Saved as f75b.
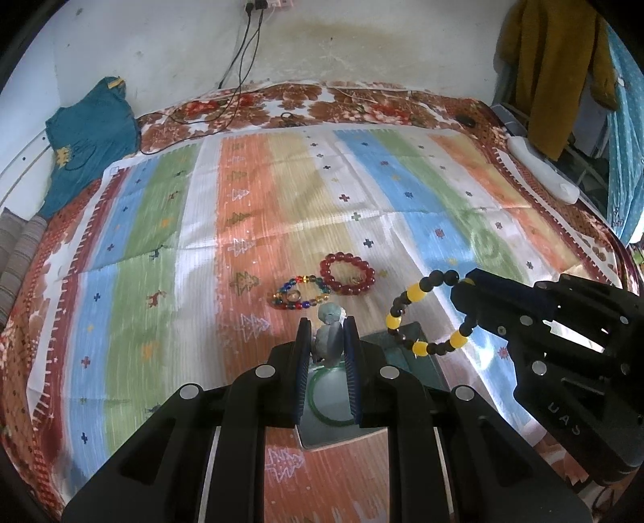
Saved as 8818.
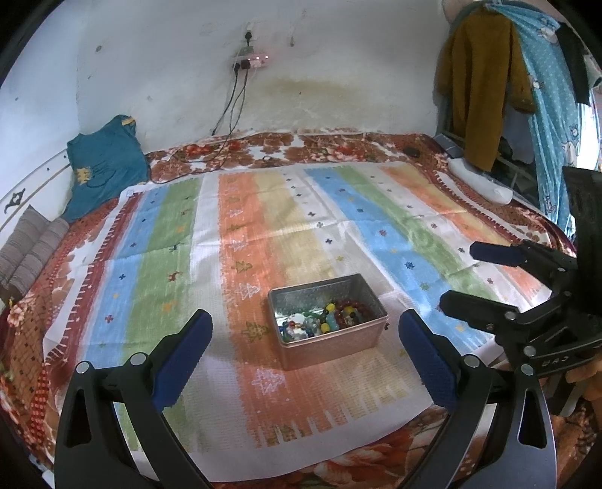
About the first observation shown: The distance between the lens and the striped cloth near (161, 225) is 372 mm.
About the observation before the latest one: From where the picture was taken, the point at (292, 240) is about 375 mm away.
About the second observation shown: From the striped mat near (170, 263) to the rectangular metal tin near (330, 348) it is 356 mm.
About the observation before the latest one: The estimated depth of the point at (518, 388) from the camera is 63 mm.
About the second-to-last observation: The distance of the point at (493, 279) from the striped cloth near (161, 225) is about 474 mm.
